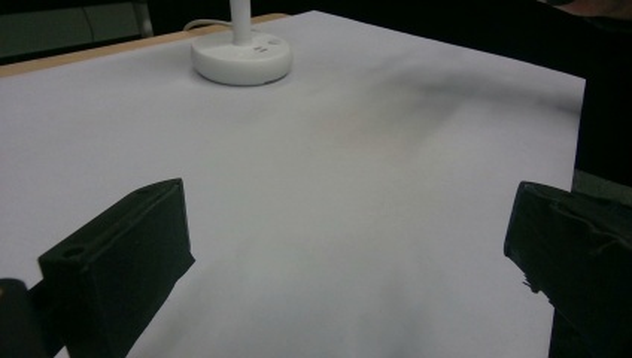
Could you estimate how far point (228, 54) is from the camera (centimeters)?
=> Maybe 34.9 centimeters.
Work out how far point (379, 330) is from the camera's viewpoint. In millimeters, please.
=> Looks like 151 millimeters.
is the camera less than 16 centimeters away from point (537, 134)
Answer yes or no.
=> no
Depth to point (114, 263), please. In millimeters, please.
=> That's 62 millimeters.
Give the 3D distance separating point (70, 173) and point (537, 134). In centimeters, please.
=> About 40.5 centimeters apart.
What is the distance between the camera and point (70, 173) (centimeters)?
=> Estimated at 22.2 centimeters.
